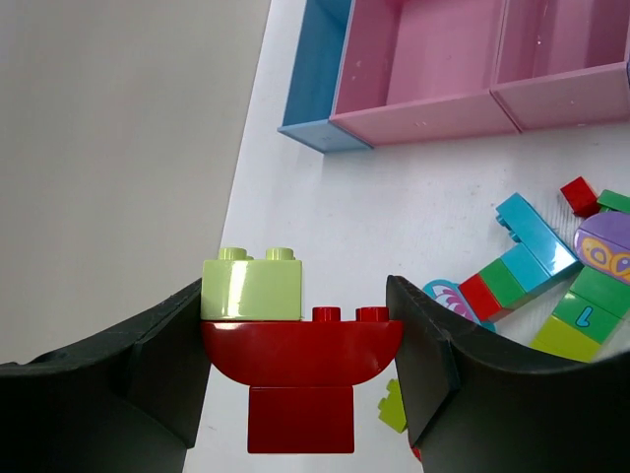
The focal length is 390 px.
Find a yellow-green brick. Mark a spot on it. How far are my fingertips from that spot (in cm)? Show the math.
Where the fingertips would meet: pixel (302, 284), depth ≈ 14.9 cm
Yellow-green brick: pixel (243, 288), depth ≈ 12.1 cm
Forward = object depth - fingertip depth = 12.1 - 14.9 = -2.8 cm
Right of the fingertips ≈ -1.7 cm
Down from the fingertips ≈ -0.2 cm
Total distance = √(forward² + right² + down²) = √((-2.8)² + (-1.7)² + (-0.2)²) = 3.3 cm
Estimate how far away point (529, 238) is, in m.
0.270
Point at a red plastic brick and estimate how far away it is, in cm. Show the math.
Location: (291, 419)
Opposite edges: (248, 419), (352, 419)
Span in pixels = 352 - 248 = 104 px
True span ≈ 3.2 cm
Depth = focal length · true span / span in pixels = 390 · 3.2 / 104 = 12.0 cm
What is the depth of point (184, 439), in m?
0.107
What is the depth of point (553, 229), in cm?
28.8
